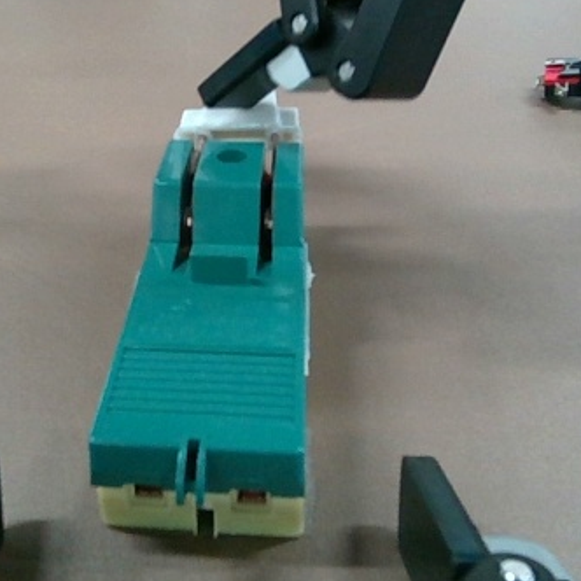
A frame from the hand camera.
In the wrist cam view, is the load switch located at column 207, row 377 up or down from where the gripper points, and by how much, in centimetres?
Up 3.5 cm
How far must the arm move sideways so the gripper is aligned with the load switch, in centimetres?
Right 0.3 cm
